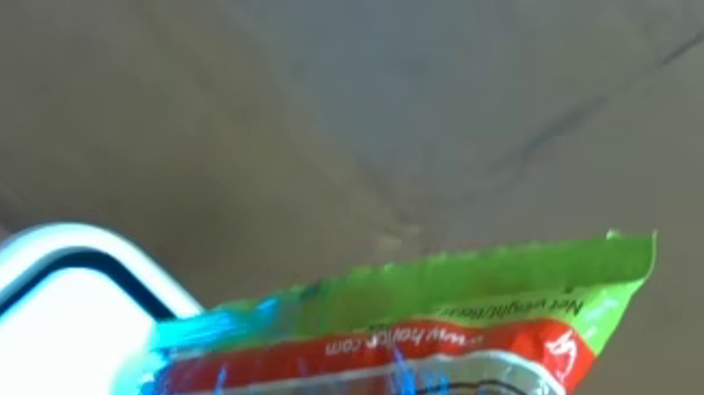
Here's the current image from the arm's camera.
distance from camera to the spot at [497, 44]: 8.6 inches
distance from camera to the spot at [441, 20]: 8.6 inches
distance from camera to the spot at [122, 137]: 10.7 inches
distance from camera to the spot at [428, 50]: 8.8 inches
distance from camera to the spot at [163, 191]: 11.1 inches
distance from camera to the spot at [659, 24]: 7.9 inches
